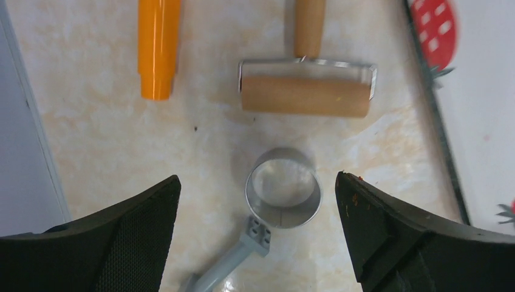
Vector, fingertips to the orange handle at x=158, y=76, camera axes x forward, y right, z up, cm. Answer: (7.8, -9.0, 8.0)
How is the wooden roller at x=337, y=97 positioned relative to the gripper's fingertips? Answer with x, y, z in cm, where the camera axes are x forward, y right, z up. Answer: (6.4, 6.1, 5.9)
